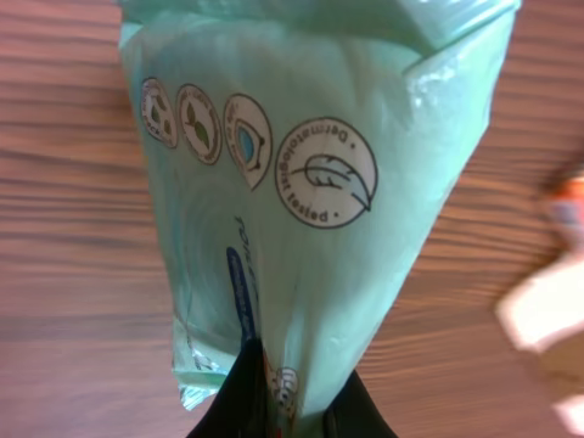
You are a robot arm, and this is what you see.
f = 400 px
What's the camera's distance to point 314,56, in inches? roughly 2.4 inches
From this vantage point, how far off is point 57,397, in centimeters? roughly 17.6 centimeters
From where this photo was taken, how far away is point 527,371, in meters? roughly 0.244 meters
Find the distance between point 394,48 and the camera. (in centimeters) roughly 5.6 centimeters
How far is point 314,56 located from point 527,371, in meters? roughly 0.264 meters
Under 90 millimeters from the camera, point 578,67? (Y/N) N
